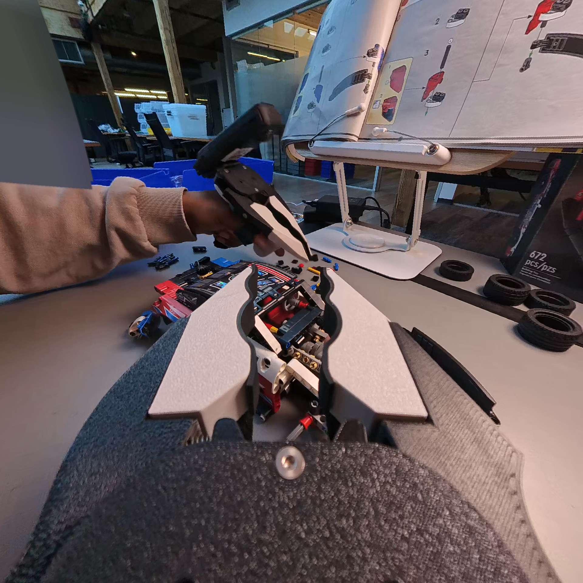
camera range gap point [544, 363] over point [354, 369] - 15.6 cm
estimated depth of the instruction booklet @ [473, 63] - 25.9 cm
range to point [257, 72] - 471.1 cm
point [339, 393] z distance from camera - 7.0 cm
